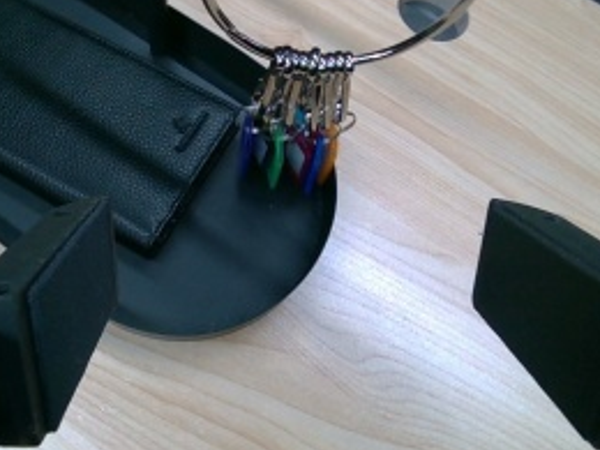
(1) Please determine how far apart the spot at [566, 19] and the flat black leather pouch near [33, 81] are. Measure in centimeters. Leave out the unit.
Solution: 36
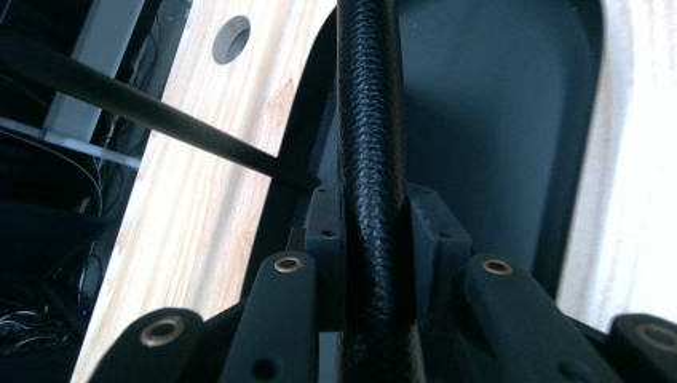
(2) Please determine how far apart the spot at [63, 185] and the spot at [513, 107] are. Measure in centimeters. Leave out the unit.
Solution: 188
